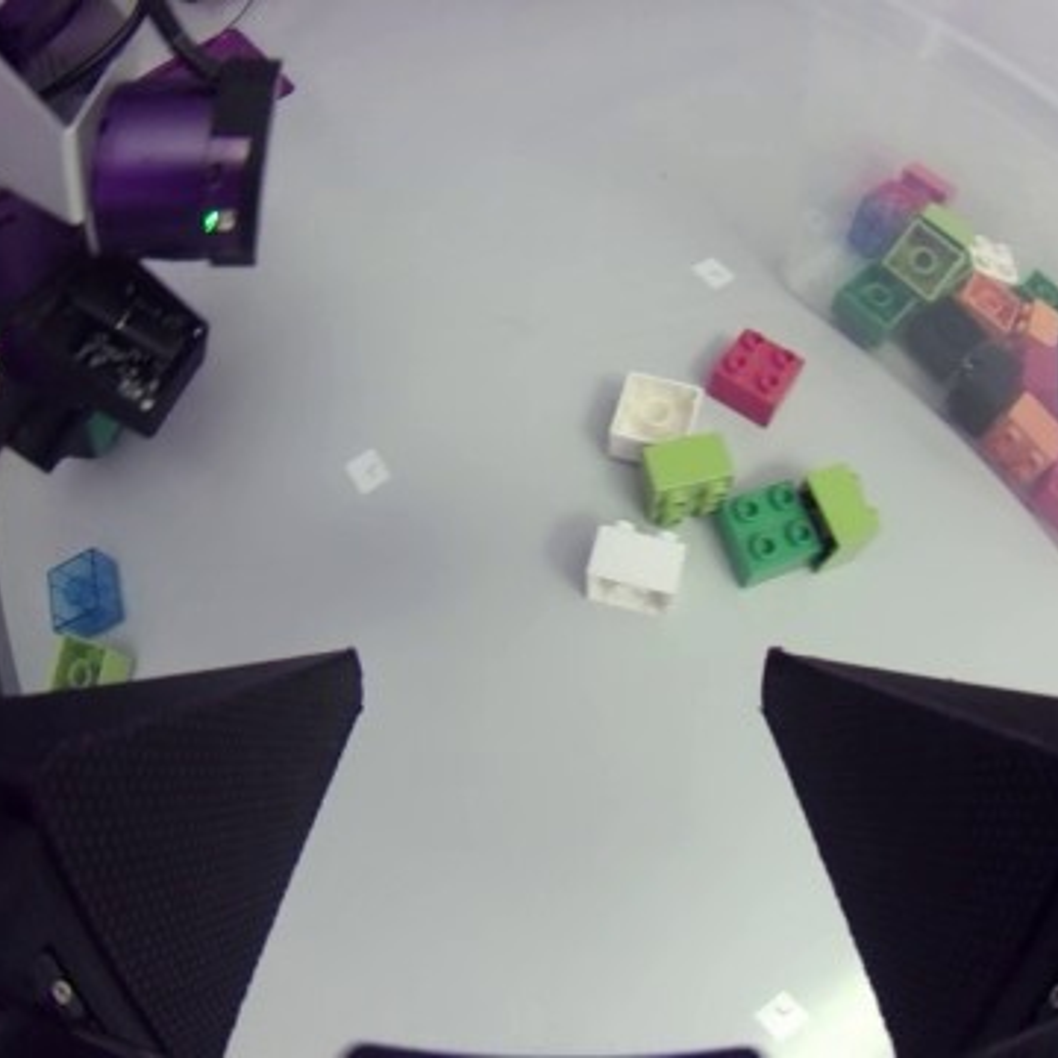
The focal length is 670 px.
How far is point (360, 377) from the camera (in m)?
0.307
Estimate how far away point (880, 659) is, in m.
0.242
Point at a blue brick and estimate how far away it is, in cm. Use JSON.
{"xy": [89, 589], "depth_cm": 24.1}
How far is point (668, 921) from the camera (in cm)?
20.4
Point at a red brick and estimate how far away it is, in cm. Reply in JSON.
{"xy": [759, 371], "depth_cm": 27.8}
